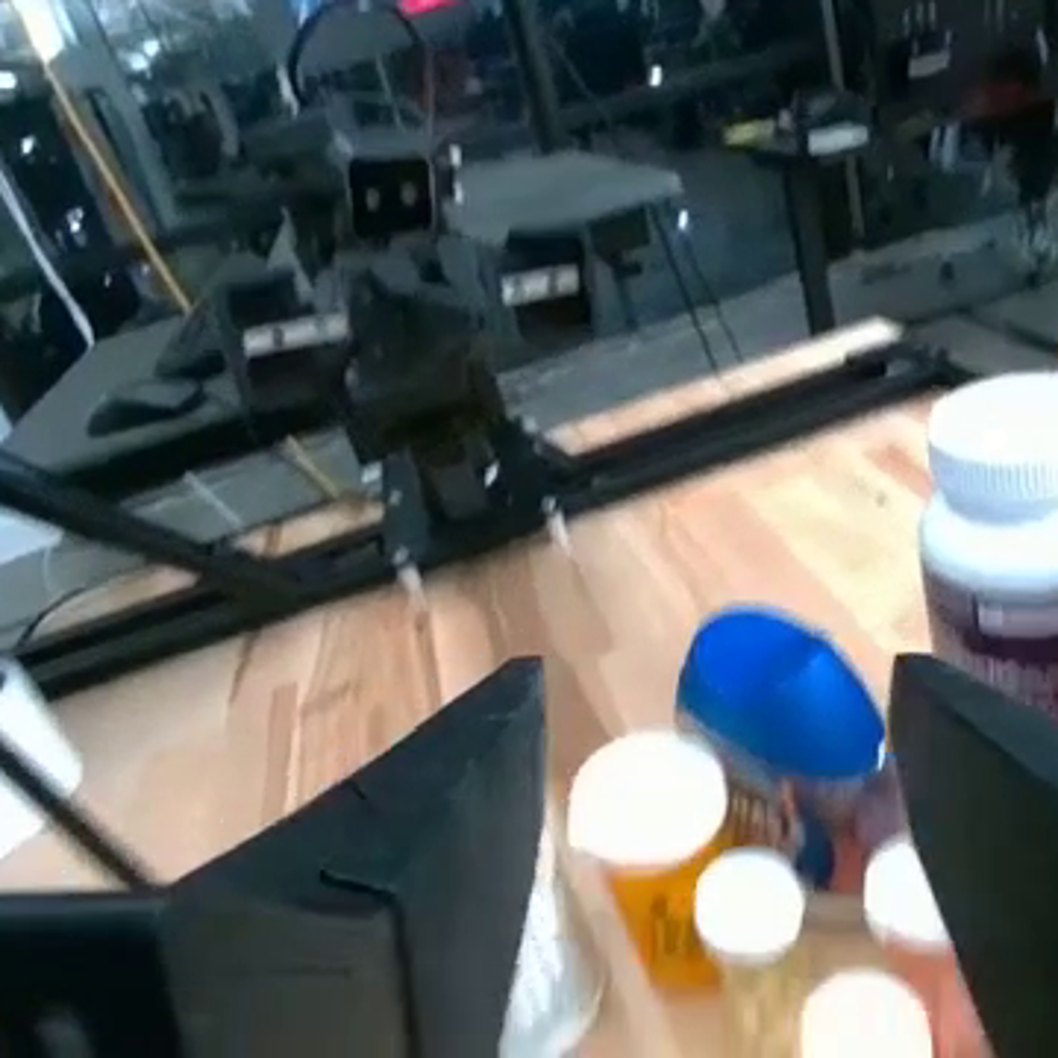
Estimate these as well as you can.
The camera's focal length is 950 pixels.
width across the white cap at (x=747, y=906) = 2.6 centimetres
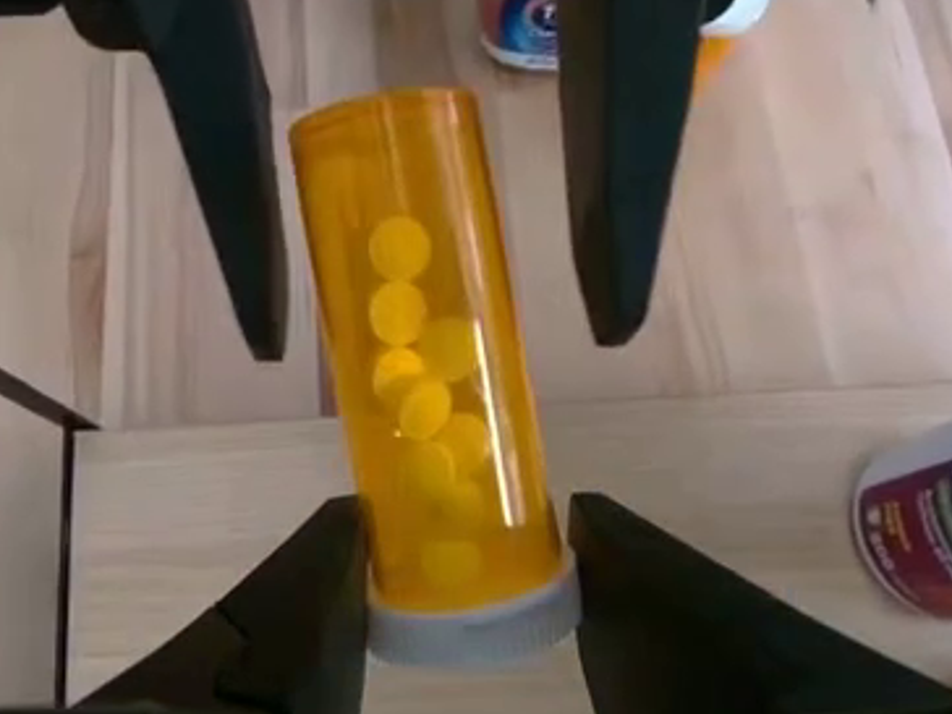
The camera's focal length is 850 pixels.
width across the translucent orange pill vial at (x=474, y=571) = 2.2 centimetres
